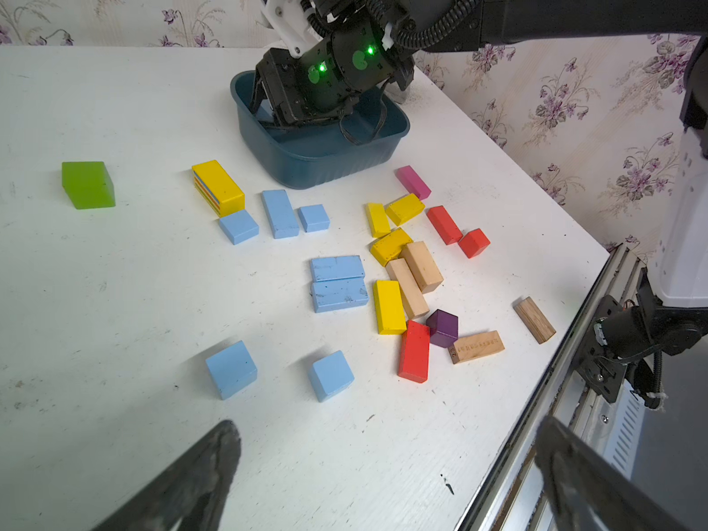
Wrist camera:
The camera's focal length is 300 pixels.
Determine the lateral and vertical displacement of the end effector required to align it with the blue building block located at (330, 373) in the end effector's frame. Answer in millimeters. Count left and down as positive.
[+54, +120]
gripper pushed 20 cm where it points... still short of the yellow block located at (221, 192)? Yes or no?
Yes.
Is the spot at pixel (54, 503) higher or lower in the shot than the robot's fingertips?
Lower.
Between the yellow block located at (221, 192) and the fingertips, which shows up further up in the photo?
The yellow block located at (221, 192).
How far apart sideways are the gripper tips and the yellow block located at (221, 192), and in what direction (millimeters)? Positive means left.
+185
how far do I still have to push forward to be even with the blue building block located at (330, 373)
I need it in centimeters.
13.9
